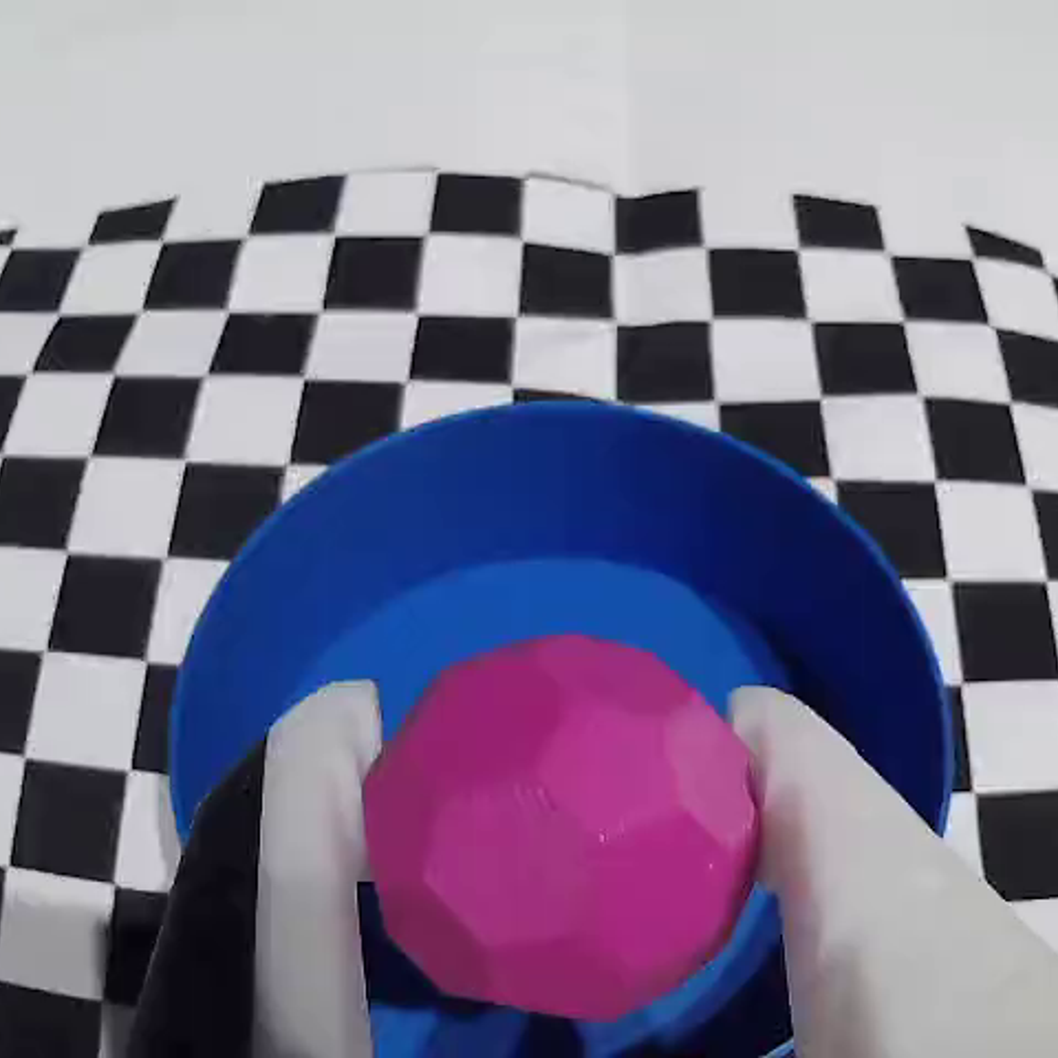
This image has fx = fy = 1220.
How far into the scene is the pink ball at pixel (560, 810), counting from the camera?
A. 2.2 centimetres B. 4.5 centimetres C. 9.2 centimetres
C
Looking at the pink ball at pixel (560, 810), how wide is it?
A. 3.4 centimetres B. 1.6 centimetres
A
